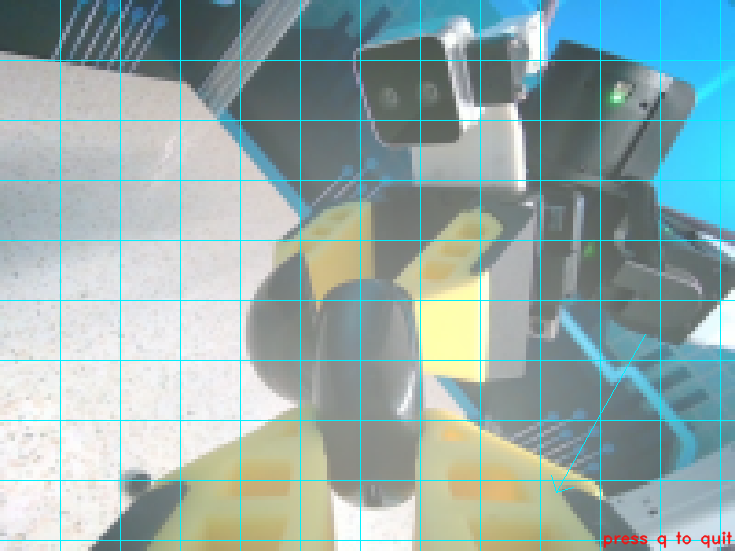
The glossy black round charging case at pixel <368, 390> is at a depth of seven centimetres.
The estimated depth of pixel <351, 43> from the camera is sixty-eight centimetres.
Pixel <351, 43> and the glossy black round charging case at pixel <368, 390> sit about seventy-two centimetres from each other.
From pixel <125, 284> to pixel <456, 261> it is thirty-five centimetres.
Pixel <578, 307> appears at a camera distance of sixty-eight centimetres.
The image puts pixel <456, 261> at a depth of fourteen centimetres.
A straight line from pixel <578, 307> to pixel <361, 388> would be sixty-nine centimetres long.
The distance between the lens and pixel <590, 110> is twenty-one centimetres.
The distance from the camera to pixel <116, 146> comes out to fifty centimetres.
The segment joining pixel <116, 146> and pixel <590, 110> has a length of forty-nine centimetres.
